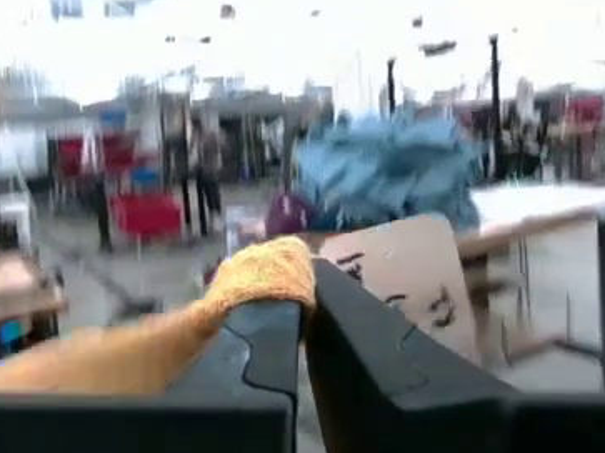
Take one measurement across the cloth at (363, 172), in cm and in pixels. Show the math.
True span ≈ 58.9 cm
Opposite edges: (297, 174), (477, 171)
Span in pixels = √((477 − 297)² + (174 − 171)²) = 180 px
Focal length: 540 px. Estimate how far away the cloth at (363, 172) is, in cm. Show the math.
Depth = focal length × true span / span in pixels = 540 × 58.9 / 180 = 176.7 cm
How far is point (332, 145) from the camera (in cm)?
171.4
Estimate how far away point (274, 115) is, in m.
5.489
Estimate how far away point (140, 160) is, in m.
5.562
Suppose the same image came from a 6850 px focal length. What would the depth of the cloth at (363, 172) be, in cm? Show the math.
Depth = focal length × true span / span in pixels = 6850 × 58.9 / 180 = 2241.5 cm
